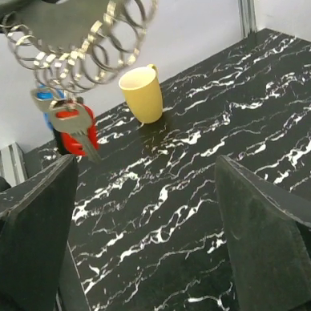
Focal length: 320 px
**Question:** The red key at (79, 131), relative to the gripper: left side or right side?
A: right
B: left
**Answer:** B

**Question:** Is the red key at (79, 131) still farther away than 3 in along the line the tool tip is pointing?
A: Yes
B: No
**Answer:** B

